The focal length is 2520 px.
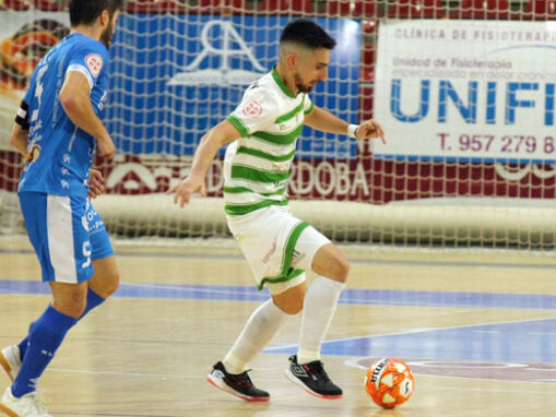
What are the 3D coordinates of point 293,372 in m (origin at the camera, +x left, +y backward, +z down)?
(-0.07, -11.15, 0.73)

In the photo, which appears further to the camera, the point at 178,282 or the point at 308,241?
the point at 178,282

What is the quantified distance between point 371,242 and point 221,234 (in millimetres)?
1979

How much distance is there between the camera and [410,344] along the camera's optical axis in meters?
14.7

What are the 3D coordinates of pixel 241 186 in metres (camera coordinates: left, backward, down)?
(0.16, -11.41, -0.10)

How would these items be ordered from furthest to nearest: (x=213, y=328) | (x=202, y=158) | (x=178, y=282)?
(x=178, y=282) > (x=213, y=328) > (x=202, y=158)

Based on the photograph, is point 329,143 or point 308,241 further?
point 329,143

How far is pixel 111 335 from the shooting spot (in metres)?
15.4

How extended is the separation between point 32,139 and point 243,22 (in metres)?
22.5

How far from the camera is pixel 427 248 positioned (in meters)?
32.0

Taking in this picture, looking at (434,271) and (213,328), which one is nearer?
(213,328)

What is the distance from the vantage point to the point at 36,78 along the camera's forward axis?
995cm

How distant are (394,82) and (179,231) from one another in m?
3.45

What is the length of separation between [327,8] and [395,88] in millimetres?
1651

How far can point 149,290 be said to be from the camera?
70.1 ft

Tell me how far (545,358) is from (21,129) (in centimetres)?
426

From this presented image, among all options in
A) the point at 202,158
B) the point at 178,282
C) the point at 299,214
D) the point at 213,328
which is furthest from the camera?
the point at 299,214

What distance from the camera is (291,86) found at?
457 inches

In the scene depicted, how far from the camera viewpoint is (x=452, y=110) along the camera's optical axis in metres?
31.3

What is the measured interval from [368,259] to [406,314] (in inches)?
449

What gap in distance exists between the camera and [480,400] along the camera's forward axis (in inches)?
425

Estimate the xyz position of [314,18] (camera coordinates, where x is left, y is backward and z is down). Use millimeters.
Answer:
(-462, -32351, -2442)

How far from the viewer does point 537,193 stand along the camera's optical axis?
31.8 meters
